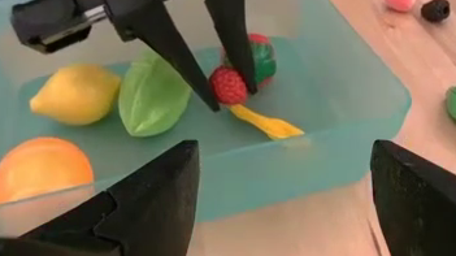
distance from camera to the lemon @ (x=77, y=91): 28 cm
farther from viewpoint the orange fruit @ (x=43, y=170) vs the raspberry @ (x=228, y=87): the raspberry
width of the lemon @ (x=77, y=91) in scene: 5 cm
